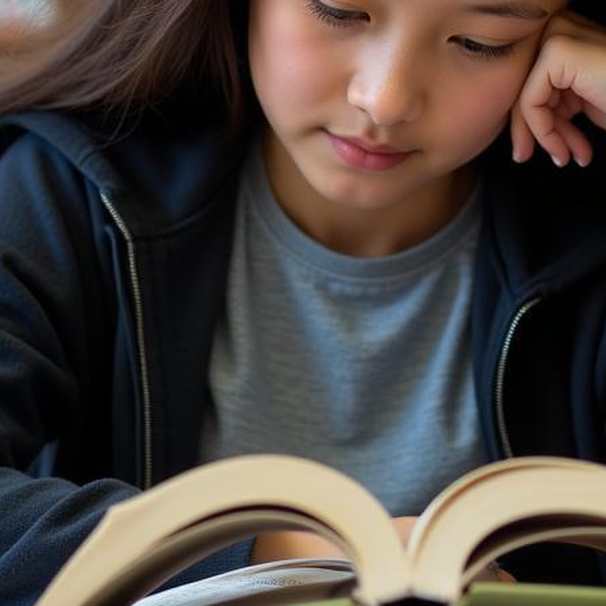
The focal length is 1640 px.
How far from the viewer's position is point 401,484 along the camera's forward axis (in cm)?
130

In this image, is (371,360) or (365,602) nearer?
(365,602)

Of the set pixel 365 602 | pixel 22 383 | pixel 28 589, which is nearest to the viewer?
pixel 365 602

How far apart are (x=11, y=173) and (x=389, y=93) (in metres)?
0.33

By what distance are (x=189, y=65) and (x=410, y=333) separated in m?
0.28

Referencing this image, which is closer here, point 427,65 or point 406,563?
point 406,563

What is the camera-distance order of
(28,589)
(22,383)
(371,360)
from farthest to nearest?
(371,360)
(22,383)
(28,589)

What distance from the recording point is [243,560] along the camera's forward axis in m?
0.93

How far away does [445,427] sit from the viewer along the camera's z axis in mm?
1315

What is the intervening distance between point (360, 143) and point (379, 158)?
0.02 m

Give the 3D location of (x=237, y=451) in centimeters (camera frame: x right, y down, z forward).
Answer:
(-5, 12, 130)

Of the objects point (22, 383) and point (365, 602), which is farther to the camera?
point (22, 383)

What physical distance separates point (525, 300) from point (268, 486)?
60 cm

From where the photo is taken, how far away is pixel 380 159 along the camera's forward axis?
1149 mm

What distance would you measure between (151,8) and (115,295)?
0.22 meters

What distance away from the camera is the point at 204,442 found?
1.31m

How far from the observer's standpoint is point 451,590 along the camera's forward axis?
2.16 feet

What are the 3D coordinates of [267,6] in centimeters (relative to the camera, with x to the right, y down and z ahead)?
(-3, -21, 115)

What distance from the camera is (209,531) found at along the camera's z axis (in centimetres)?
69

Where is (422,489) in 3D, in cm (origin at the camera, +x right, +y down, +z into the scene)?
(9, 15, 130)

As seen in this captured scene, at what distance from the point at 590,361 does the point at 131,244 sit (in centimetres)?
36

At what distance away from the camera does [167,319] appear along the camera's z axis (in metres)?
1.25

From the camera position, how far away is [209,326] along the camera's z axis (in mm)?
1276
